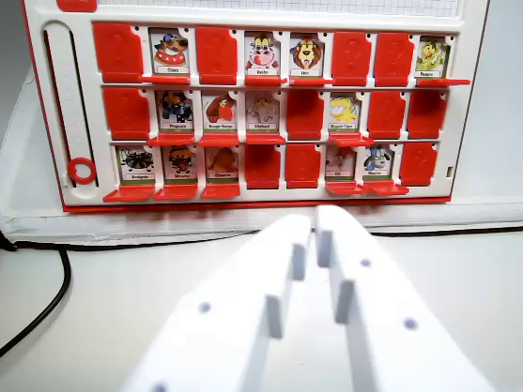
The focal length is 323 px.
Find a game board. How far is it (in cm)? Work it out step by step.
Pixel: (257, 93)
Edge pixels: (39, 90), (470, 90)
Span in the image = 470 - 39 = 431 px
Actual span: about 31.4 cm
Depth = focal length * actual span / span in the image = 323 * 31.4 / 431 = 23.5 cm
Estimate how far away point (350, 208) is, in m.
0.278
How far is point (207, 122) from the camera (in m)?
0.247
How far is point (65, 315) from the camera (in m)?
0.235
